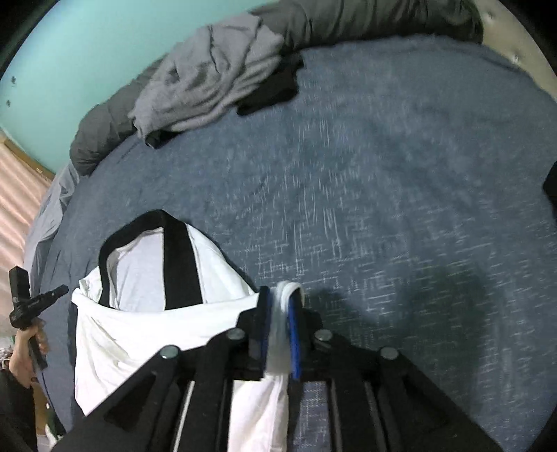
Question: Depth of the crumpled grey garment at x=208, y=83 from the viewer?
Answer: 34.3 cm.

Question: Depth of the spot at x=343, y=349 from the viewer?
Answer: 6.9 cm.

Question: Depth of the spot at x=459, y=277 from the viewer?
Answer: 11.9 cm.

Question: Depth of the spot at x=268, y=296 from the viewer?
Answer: 11.1 cm.

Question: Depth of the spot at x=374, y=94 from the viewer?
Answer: 23.0 cm.

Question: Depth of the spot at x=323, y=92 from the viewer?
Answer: 27.1 cm.

